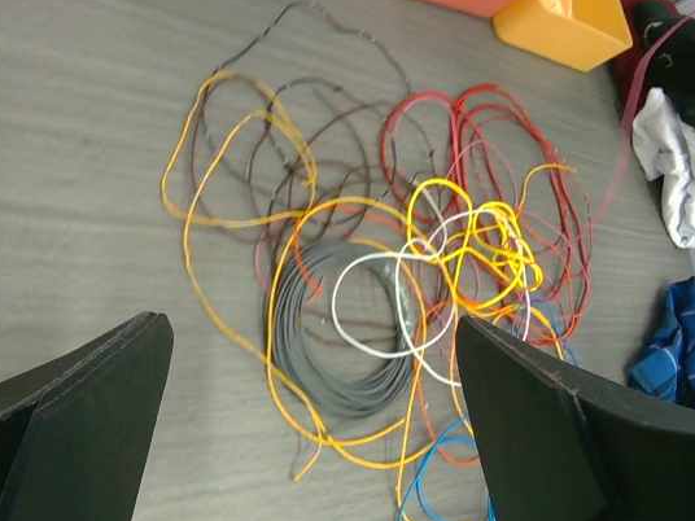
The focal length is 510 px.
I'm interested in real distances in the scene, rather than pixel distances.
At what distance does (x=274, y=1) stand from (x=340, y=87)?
0.273 feet

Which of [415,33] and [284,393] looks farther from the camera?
[415,33]

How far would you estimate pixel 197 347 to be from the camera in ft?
0.961

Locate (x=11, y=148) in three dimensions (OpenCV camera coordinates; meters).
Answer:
(-0.181, -0.060, 0.264)

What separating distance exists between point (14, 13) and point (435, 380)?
0.363 meters

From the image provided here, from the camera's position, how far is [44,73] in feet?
0.933

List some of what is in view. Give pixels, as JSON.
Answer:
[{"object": "tight grey wire coil", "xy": [294, 350]}]

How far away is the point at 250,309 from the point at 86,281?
0.097m

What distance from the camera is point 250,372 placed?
308mm

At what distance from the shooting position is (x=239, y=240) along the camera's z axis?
327 mm

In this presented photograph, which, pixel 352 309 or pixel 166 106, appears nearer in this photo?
pixel 166 106

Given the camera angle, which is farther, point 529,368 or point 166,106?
point 166,106

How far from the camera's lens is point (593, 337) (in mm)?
523

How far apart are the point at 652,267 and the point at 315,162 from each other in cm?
47.7

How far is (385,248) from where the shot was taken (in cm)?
39.5

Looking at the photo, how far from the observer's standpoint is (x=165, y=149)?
0.314 meters

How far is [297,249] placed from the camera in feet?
1.067

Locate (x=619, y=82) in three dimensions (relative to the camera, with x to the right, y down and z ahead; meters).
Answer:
(0.367, -0.241, 0.704)
